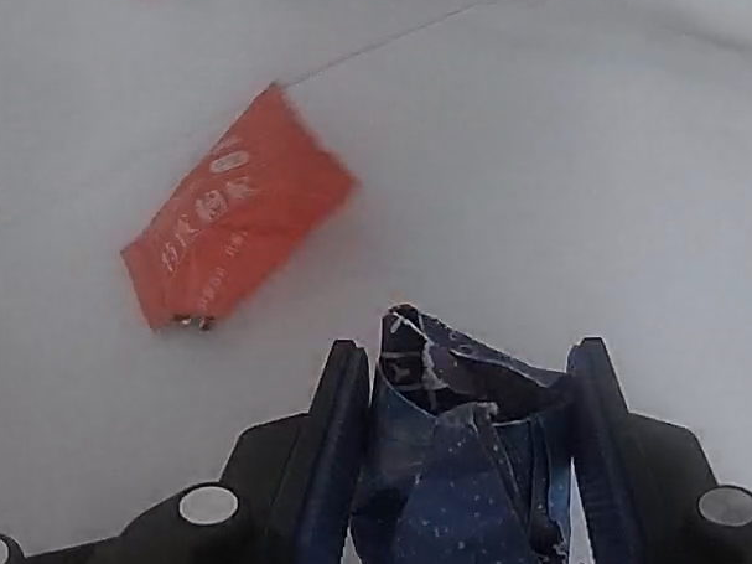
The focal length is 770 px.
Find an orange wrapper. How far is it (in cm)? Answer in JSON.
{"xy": [264, 187], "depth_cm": 21.0}
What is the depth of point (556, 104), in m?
0.24
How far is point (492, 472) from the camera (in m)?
0.09
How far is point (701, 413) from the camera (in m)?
0.18
